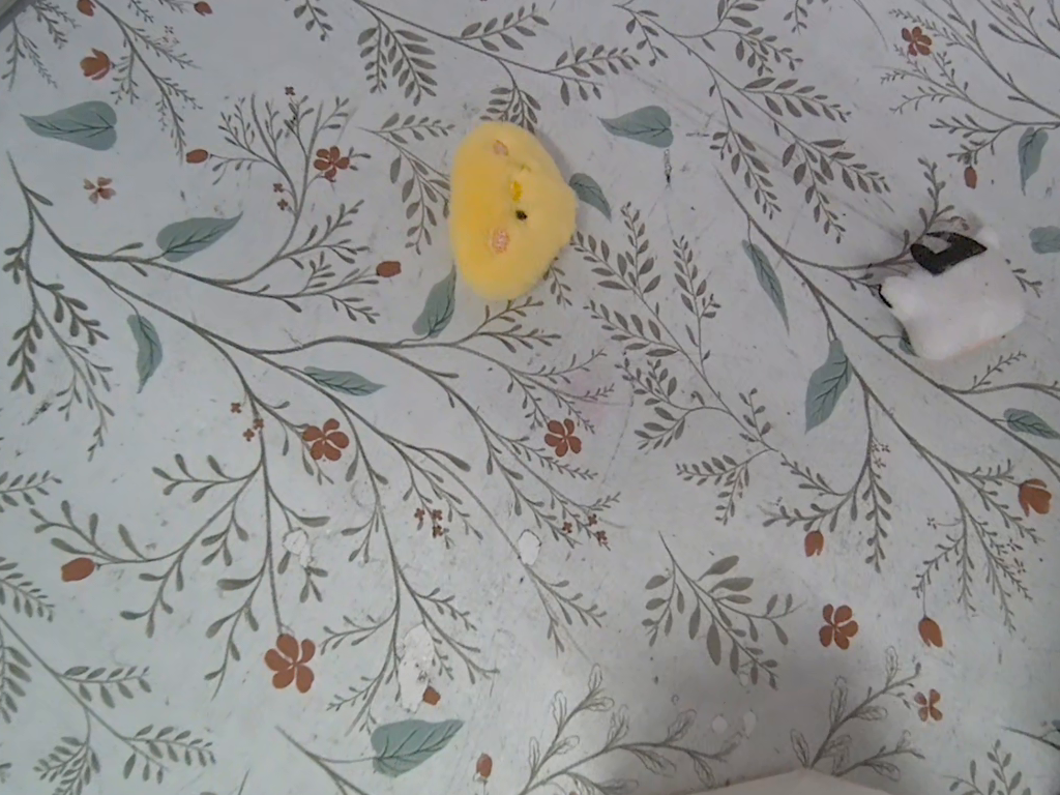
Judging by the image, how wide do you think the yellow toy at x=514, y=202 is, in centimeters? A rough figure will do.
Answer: about 5 centimeters
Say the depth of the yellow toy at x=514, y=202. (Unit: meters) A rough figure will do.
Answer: about 0.25 meters
